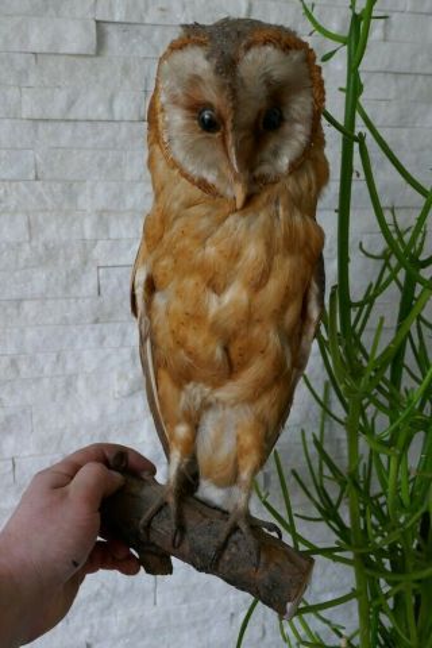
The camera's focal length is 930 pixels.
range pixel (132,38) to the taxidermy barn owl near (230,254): 24.6 cm.
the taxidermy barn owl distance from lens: 57.0 cm.
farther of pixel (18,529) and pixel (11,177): Pixel (11,177).
